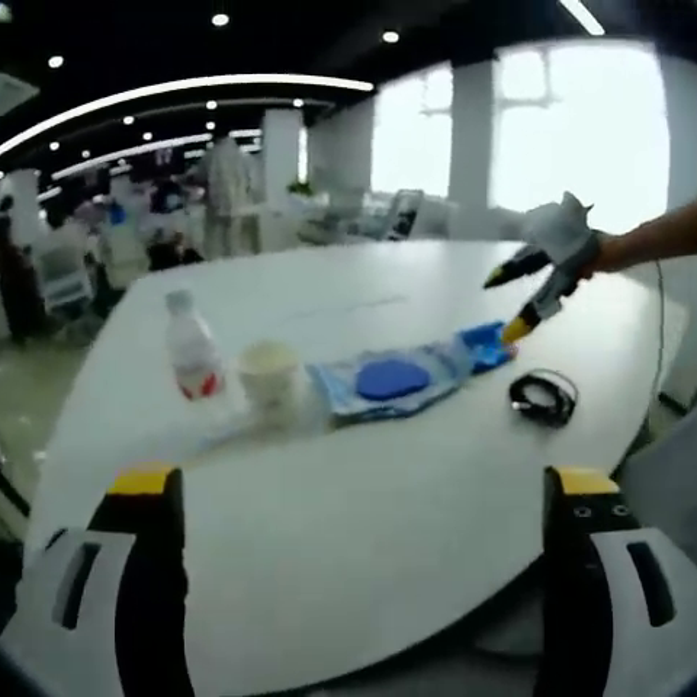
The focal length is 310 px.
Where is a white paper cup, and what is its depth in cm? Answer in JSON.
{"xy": [267, 366], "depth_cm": 31.5}
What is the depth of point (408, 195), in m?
2.787
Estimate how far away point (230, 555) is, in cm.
19.7
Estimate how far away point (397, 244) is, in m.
1.290
